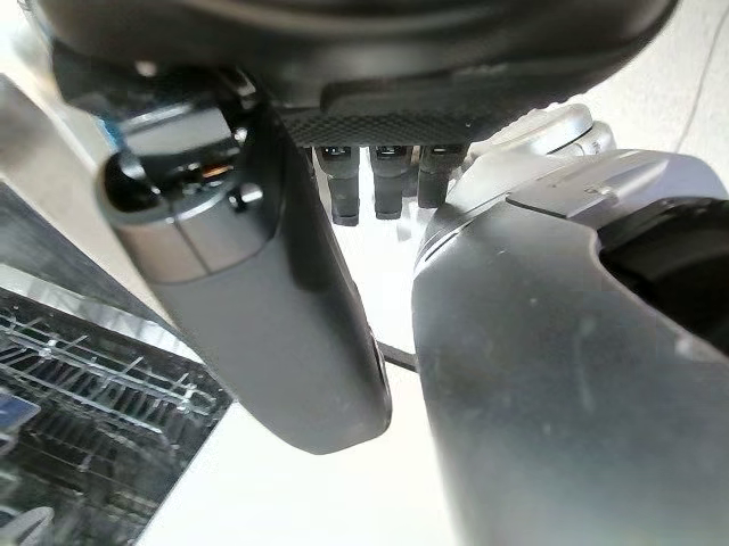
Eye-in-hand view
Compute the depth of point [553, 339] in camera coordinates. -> The depth is 6.6 centimeters.
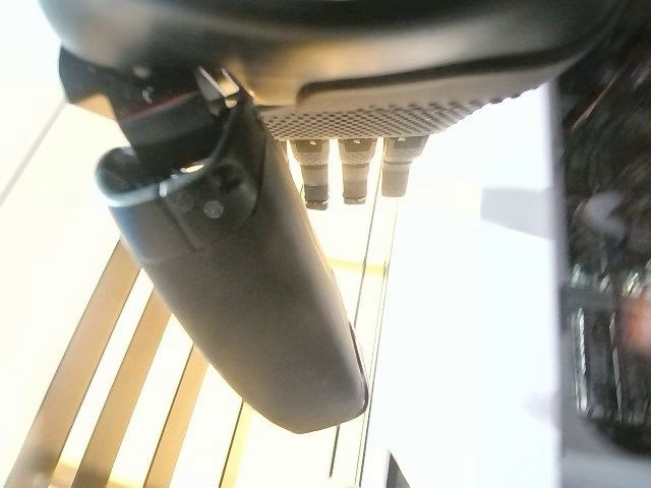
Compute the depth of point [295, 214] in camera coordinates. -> The depth is 6.3 centimeters.
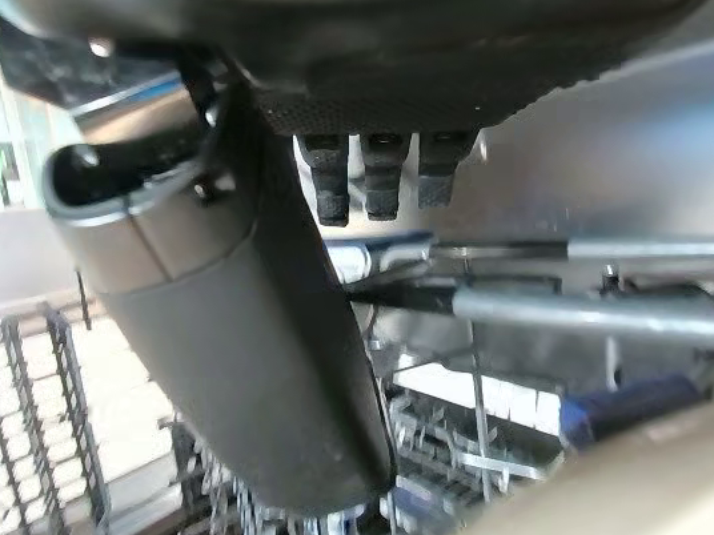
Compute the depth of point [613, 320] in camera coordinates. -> The depth is 8.0 centimeters.
